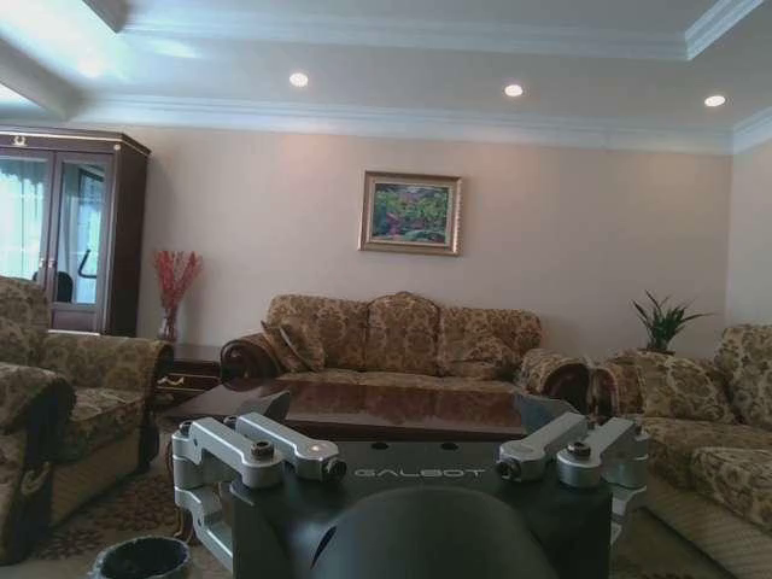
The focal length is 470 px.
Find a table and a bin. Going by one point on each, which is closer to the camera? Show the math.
Table: pixel (363, 411), depth ≈ 182.5 cm
Bin: pixel (140, 559), depth ≈ 121.7 cm
Compare the depths: 121.7 < 182.5
Answer: bin
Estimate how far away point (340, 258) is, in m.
3.653
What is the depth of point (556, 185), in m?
3.634
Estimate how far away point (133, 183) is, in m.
3.470
